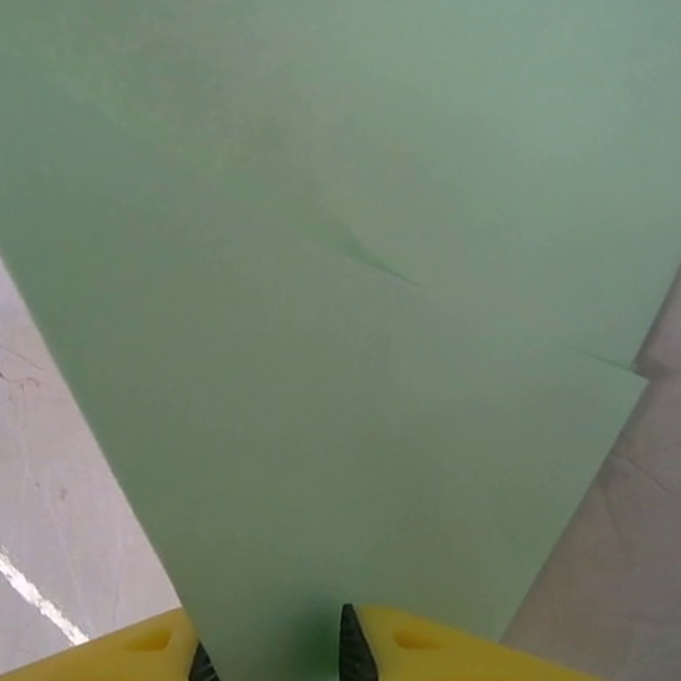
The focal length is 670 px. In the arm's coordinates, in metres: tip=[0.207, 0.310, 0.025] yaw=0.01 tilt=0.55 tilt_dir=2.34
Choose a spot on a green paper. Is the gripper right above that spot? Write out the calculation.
Green paper: at (336, 238)
Where the gripper would land: (301, 617)
Gap right in the picture ≈ 0.004 m
Gap up in the picture ≈ 0.057 m
Picture right, in the arm's axes = (cos(yaw), sin(yaw)) = (cos(0.01), sin(0.01)) = (1.000, 0.010)
Picture up, in the arm's axes = (-sin(yaw), cos(yaw)) = (-0.010, 1.000)
Move = gap right * picture right + gap up * picture up = 0.004 * (1.000, 0.010) + 0.057 * (-0.010, 1.000) = (0.003, 0.057) m
Goal = tip + move = (0.207, 0.310) + (0.003, 0.057) = (0.210, 0.367) m
Distance to move = sqrt(0.003^2 + 0.057^2) = 0.057 m
Lined up (within 0.02 m)? 0.057 >= 0.02, so no
